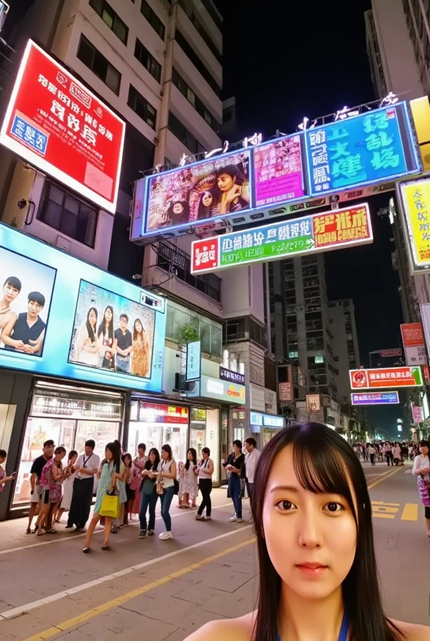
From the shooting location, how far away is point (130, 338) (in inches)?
531

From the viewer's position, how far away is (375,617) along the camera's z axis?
1135mm

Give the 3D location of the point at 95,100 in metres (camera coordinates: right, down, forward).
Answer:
(-4.54, -8.38, 13.43)

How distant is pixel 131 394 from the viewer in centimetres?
1373

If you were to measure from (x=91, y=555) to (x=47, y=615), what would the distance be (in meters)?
2.45

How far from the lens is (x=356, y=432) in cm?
7264

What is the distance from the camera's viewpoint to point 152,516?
8078 millimetres

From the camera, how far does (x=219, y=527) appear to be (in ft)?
28.9

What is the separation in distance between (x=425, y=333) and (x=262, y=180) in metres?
7.87

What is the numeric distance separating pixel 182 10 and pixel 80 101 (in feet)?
58.6

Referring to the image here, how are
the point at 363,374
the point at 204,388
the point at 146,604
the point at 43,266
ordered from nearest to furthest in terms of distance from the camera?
the point at 146,604
the point at 43,266
the point at 204,388
the point at 363,374

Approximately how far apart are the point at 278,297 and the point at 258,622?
219 ft

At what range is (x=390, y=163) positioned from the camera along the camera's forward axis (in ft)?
28.9

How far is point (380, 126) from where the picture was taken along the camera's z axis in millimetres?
9442

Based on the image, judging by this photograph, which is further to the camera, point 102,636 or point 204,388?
point 204,388

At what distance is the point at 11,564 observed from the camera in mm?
5804

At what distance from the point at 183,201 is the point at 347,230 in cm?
537

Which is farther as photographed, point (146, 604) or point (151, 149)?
point (151, 149)

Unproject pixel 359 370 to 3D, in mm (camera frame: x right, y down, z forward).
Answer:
(11019, 3813, 26955)

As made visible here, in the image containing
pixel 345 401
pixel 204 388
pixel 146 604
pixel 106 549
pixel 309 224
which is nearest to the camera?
pixel 146 604

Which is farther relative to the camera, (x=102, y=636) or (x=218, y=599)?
(x=218, y=599)

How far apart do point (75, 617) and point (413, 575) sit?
477cm

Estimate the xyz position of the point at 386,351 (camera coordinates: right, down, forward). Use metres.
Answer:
(13.86, 2.53, 28.49)
